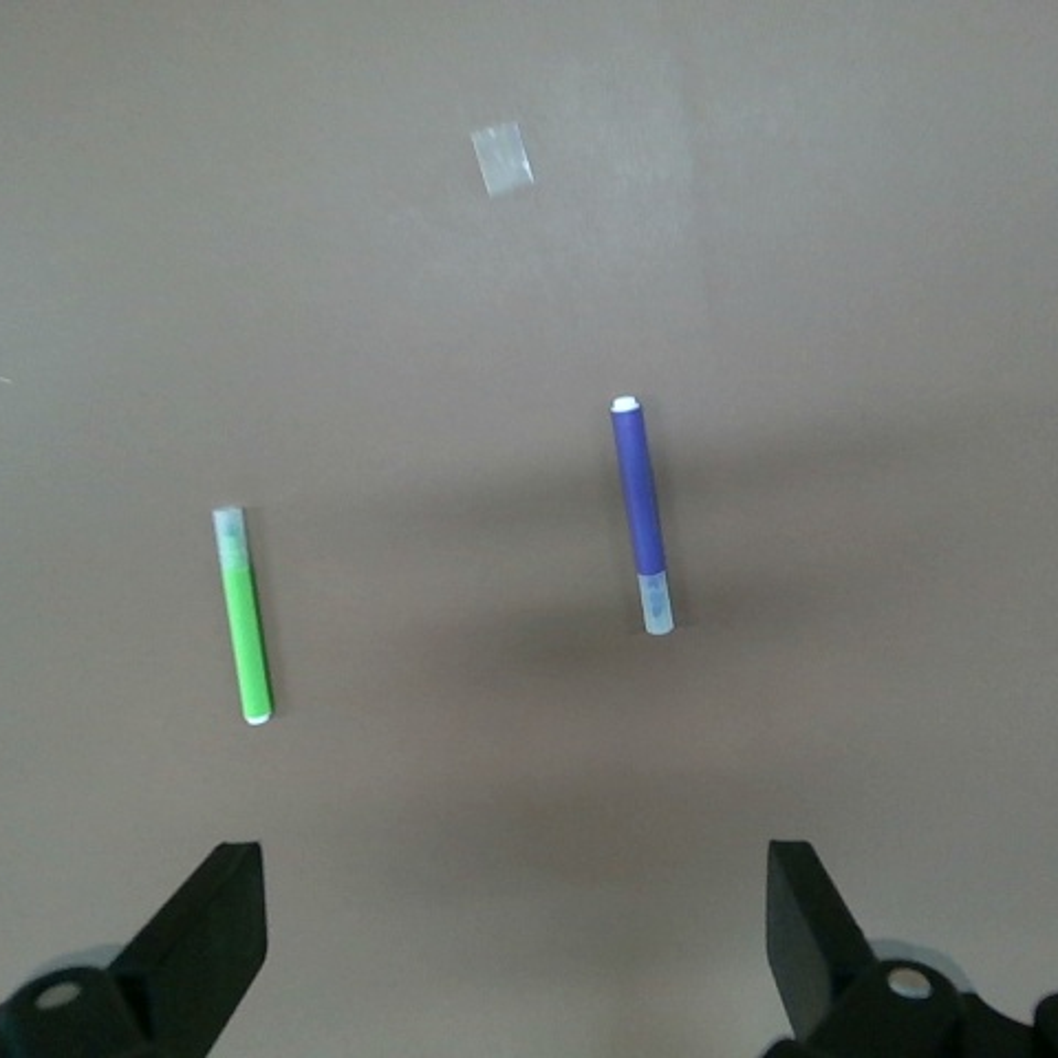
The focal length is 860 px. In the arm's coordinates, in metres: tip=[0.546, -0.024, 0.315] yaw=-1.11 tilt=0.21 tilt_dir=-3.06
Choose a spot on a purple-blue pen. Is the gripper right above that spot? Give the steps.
Purple-blue pen: pixel (638, 508)
Spot straight below the gripper: (597, 488)
Offset right in the picture ≈ 0.021 m
Offset up in the picture ≈ -0.009 m
Picture right, in the arm's axes = (cos(yaw), sin(yaw)) = (cos(-1.11), sin(-1.11)) = (0.445, -0.896)
Picture up, in the arm's axes = (-sin(yaw), cos(yaw)) = (0.896, 0.445)
Move = offset right · picture right + offset up · picture up = 0.021 · (0.445, -0.896) + (-0.009) · (0.896, 0.445) = (0.001, -0.023) m
Target = tip + move = (0.546, -0.024) + (0.001, -0.023) = (0.547, -0.047) m
Distance to move = √(0.001² + (-0.023)²) = 0.023 m
Lined up (within 0.02 m)? 0.023 ≥ 0.02, so no
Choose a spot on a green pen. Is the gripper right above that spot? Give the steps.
Green pen: pixel (243, 616)
Spot straight below the gripper: (597, 488)
Offset right in the picture ≈ -0.207 m
Offset up in the picture ≈ -0.073 m
Picture right, in the arm's axes = (cos(yaw), sin(yaw)) = (cos(-1.11), sin(-1.11)) = (0.445, -0.896)
Picture up, in the arm's axes = (-sin(yaw), cos(yaw)) = (0.896, 0.445)
Move = offset right · picture right + offset up · picture up = -0.207 · (0.445, -0.896) + (-0.073) · (0.896, 0.445) = (-0.158, 0.153) m
Target = tip + move = (0.546, -0.024) + (-0.158, 0.153) = (0.388, 0.129) m
Distance to move = √((-0.158)² + 0.153²) = 0.220 m
Lined up (within 0.02 m)? 0.220 ≥ 0.02, so no
